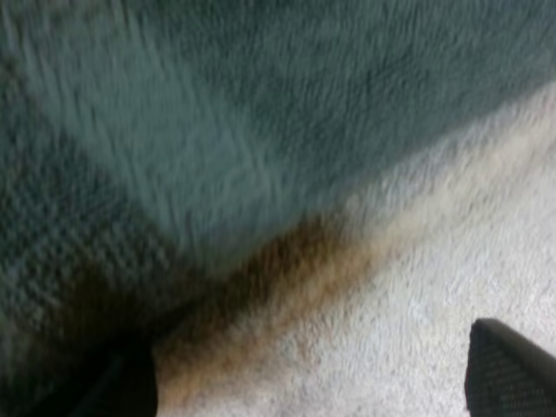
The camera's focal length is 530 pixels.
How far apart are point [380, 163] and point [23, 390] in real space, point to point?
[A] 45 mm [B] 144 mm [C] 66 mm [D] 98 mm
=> [D] 98 mm
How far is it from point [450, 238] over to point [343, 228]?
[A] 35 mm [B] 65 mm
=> [A] 35 mm
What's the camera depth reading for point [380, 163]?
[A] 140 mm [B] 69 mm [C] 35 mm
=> [A] 140 mm
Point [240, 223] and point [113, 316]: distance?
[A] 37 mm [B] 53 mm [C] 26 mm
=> [A] 37 mm
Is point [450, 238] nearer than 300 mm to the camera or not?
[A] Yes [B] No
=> [A] Yes
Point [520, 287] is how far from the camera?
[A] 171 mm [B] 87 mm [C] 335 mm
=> [A] 171 mm
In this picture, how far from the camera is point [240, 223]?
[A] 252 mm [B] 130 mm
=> [B] 130 mm
